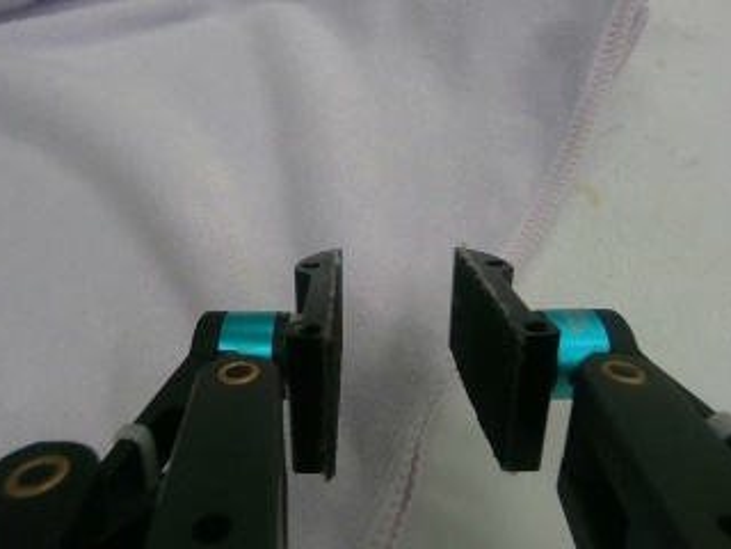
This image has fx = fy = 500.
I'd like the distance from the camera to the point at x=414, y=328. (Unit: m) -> Roughly 0.139 m from the viewpoint.
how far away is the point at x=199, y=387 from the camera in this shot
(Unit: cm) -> It's roughly 6.6 cm from the lens.
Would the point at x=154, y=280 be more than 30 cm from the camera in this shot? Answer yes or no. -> no
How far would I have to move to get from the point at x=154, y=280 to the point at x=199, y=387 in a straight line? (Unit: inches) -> 4.0 in
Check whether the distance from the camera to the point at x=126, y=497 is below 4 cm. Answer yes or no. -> no
